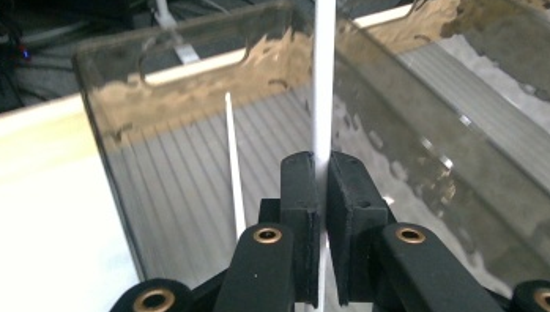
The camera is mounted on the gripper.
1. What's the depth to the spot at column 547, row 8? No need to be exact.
around 11 inches
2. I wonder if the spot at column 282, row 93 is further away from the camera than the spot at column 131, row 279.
yes
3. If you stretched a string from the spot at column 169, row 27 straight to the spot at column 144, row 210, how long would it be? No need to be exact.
around 5 inches
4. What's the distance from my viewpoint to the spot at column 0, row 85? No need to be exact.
around 45 inches
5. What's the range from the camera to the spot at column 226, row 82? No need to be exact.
around 11 inches
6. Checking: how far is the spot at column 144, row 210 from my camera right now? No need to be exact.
around 9 inches
